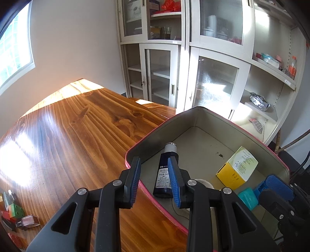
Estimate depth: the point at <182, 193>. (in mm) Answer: 70 mm
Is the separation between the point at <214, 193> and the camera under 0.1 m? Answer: yes
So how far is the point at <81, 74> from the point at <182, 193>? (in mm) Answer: 1342 mm
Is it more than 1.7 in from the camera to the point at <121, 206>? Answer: yes
